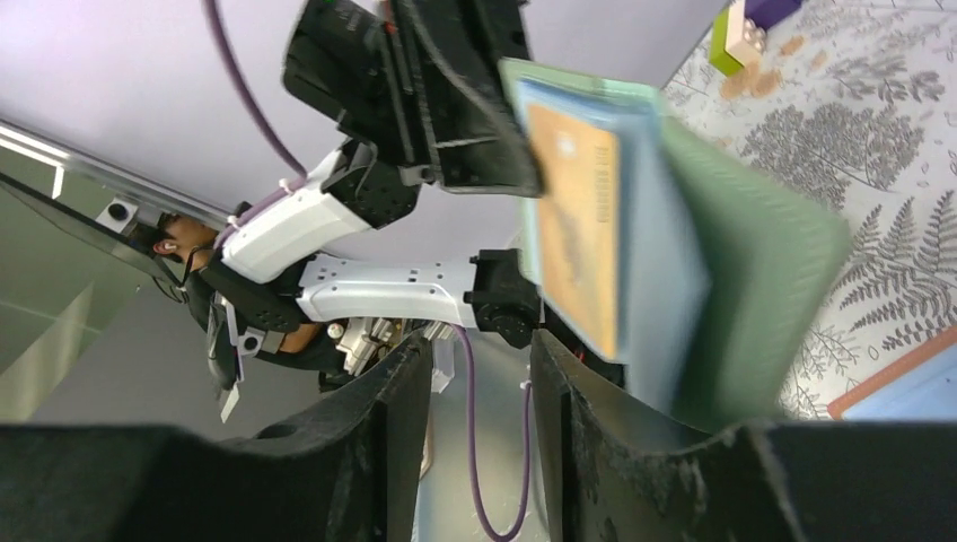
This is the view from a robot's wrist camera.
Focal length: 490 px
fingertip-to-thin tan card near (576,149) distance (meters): 0.067
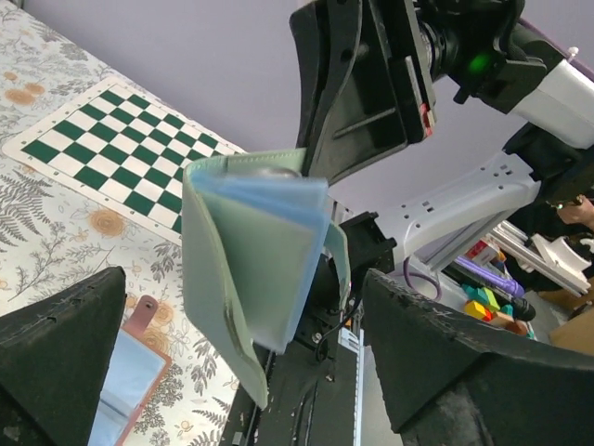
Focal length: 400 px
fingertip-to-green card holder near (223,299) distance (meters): 0.010
